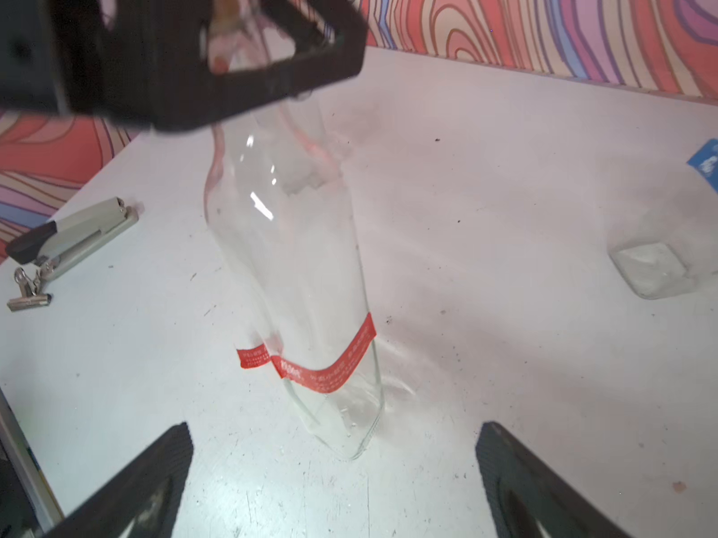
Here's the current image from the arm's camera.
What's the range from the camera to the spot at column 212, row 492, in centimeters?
26.1 cm

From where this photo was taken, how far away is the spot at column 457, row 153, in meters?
0.398 m

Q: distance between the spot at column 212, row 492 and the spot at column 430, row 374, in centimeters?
21.9 cm

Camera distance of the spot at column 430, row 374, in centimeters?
28.2 cm

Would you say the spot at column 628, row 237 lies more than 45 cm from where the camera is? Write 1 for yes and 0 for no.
0

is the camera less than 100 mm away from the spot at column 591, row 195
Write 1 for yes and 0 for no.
0

